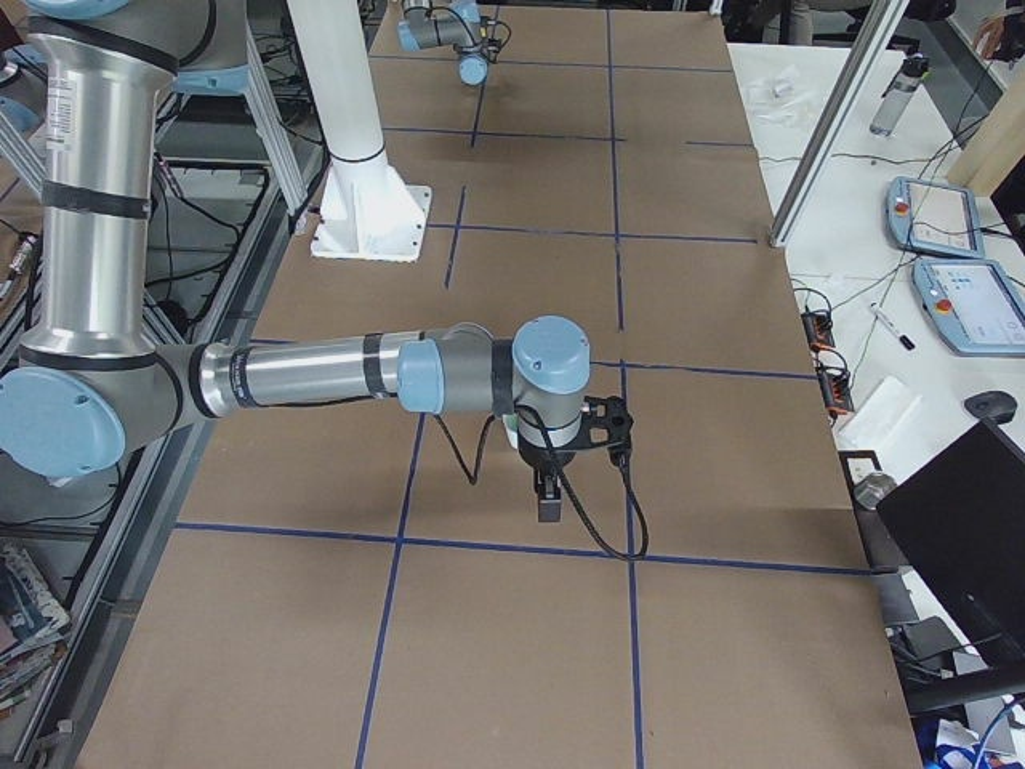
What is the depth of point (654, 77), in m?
1.884
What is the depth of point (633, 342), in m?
1.271
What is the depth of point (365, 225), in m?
1.390
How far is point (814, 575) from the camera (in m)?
0.986
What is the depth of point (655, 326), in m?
1.297
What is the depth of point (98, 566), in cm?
170.4
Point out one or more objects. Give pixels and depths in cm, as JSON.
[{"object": "aluminium frame post", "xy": [876, 29], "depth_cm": 102.2}, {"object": "clear plastic bag", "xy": [780, 100], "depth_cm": 194.8}, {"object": "stack of books", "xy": [34, 624], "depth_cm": 151.9}, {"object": "black computer monitor", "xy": [964, 513], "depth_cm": 81.5}, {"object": "black computer mouse", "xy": [993, 404], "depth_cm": 127.2}, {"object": "grey water bottle", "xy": [892, 106], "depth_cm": 180.2}]
